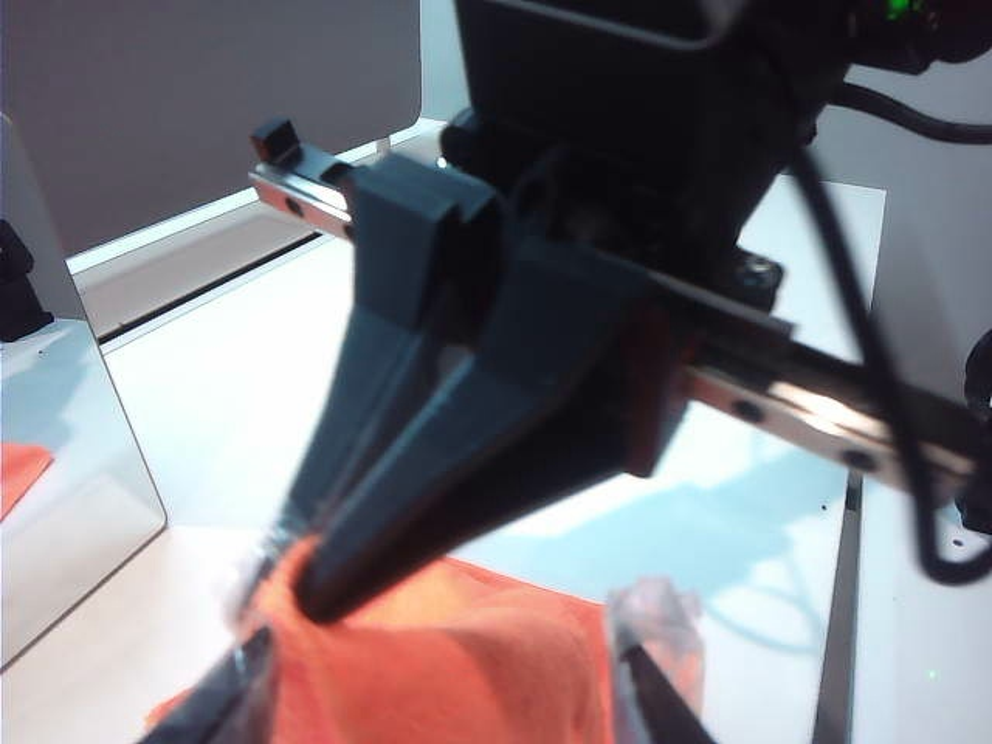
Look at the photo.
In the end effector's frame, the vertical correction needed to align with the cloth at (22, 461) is 11 cm down.
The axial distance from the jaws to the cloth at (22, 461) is 19 cm.
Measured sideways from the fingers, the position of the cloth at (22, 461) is 21 cm to the left.
